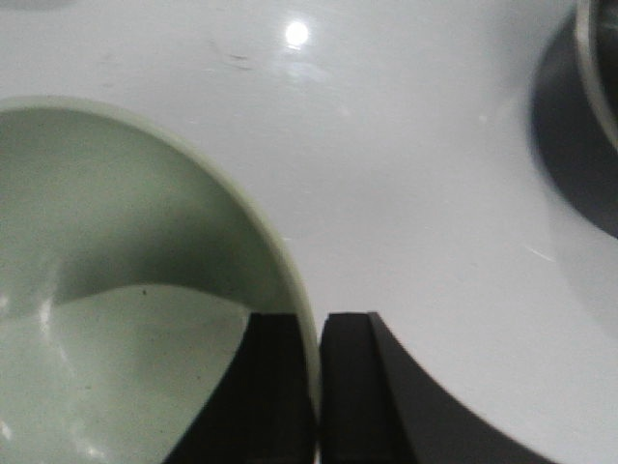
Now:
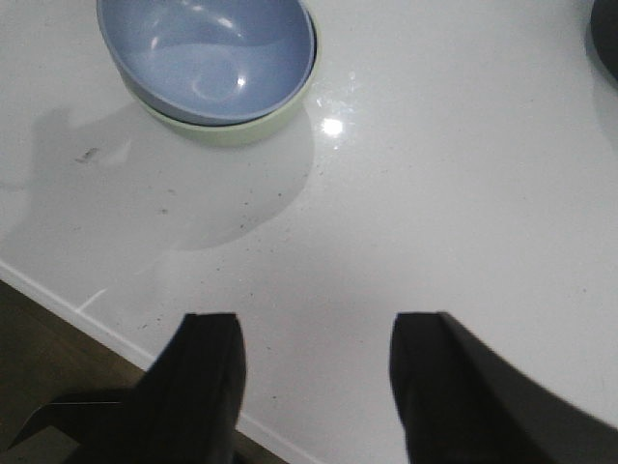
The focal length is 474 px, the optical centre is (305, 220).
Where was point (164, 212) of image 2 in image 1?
out of view
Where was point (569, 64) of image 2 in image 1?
[513, 188]
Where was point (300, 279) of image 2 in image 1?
out of view
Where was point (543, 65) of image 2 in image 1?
[479, 198]
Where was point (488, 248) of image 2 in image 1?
out of view
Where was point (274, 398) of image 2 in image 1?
out of view
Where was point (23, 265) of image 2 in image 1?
out of view
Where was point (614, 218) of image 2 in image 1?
[587, 409]
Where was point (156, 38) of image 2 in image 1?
out of view
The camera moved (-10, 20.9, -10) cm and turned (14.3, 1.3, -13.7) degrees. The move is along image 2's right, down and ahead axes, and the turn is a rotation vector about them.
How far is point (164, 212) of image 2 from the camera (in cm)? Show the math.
In image 1: out of view, so can't triangulate
Estimated depth ≈ 33.8 cm
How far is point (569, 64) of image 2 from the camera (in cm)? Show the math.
In image 1: (513, 188)
Lens distortion: small
Corrected for the turn = (513, 188) rotated by (-14.3, -1.3, 13.7) degrees = (493, 356)
Shift in y = 356 - 64 = 292 px
Pixels from centre = 356 - 220 = 136 px
Depth = (focal length × move down - pixels from centre × move ahead) / shift = (474 × 20.9 - 136 × (-10)) / 292 = (9906.6 - (-1360)) / 292 = 11266.6 / 292 = 38.6 cm
